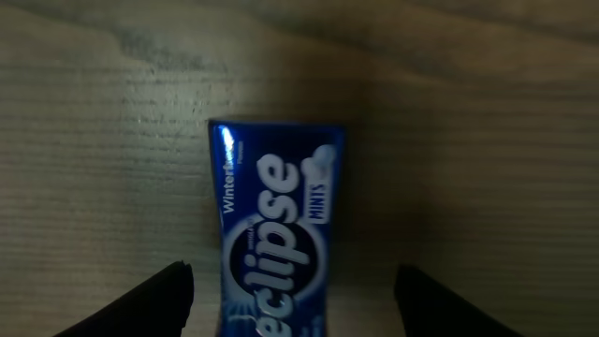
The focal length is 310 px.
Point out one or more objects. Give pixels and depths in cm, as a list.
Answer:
- blue mint pack [278,233]: 9.0 cm

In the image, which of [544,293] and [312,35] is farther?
[544,293]

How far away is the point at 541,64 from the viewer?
0.10 m

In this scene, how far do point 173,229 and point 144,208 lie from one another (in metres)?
0.01

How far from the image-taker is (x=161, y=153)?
10.8cm

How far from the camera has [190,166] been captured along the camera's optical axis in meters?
0.11

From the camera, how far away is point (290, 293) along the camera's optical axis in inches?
3.68

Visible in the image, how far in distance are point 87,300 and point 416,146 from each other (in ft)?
0.46

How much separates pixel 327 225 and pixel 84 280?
0.327 ft

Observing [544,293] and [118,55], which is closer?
[118,55]

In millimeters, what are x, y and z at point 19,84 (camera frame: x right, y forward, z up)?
(-94, 102, 29)

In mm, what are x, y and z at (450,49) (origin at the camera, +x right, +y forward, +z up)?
(52, 103, 41)

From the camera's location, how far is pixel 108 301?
0.12m

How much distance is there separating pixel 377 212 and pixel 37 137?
124 mm

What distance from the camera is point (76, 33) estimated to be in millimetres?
99

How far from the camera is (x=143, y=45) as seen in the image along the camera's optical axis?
0.330 ft

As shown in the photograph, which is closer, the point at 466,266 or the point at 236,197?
the point at 236,197

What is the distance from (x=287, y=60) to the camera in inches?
4.04
